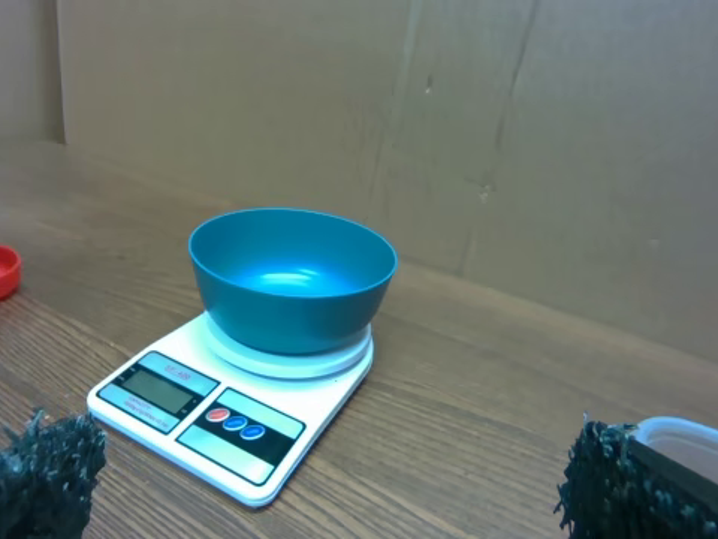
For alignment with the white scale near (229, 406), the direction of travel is left.
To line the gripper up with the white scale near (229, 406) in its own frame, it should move 7.8 cm to the left and 15.6 cm down.
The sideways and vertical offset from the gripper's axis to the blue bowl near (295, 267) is 4.6 cm to the left and 12.5 cm down.
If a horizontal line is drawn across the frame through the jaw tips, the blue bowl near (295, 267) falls above it.
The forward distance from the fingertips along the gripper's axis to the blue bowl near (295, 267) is 35.8 cm.
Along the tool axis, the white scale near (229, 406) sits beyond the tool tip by 19.3 cm.
